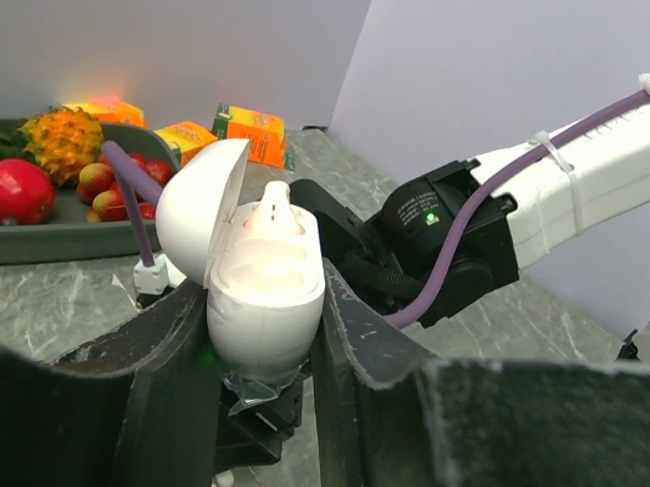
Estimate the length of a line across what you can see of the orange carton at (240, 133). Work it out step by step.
True size ≈ 12.9 cm
Opposite edges: (214, 127), (285, 143)
Apparent size = √((285 − 214)² + (143 − 127)²) = 73 px
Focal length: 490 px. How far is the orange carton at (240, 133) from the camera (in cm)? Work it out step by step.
Distance from the camera = focal length × true size / apparent size = 490 × 12.9 / 73 = 86.6 cm
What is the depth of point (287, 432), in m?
0.34
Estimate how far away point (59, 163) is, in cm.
62.3
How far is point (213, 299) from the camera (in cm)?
10.4
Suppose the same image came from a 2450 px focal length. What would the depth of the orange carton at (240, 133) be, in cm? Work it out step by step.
Distance from the camera = focal length × true size / apparent size = 2450 × 12.9 / 73 = 432.9 cm
